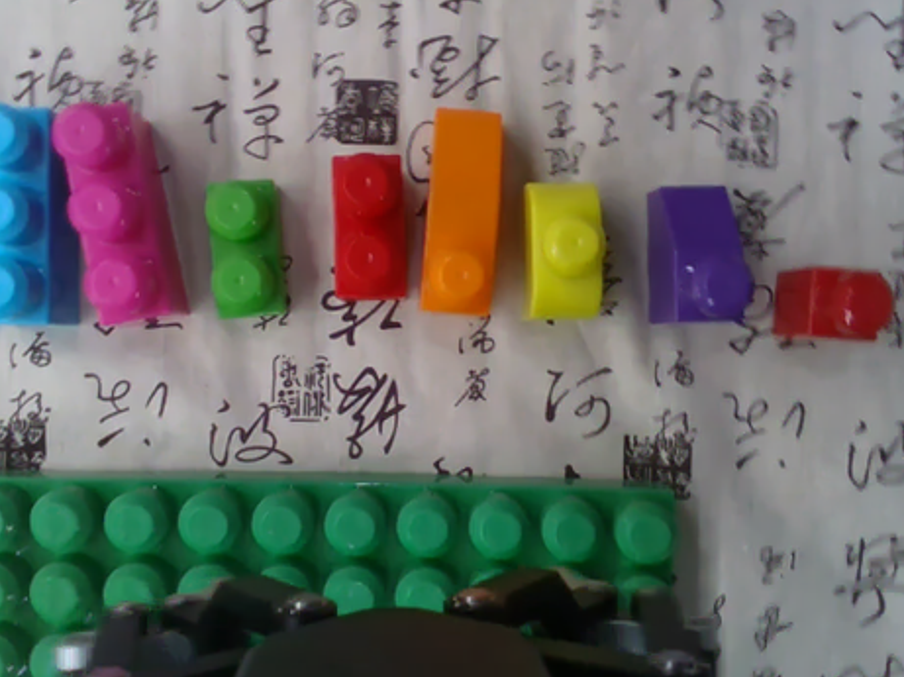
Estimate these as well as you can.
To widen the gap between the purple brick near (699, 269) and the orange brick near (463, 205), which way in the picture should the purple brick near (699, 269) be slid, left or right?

right

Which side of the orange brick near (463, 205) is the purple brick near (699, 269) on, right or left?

right

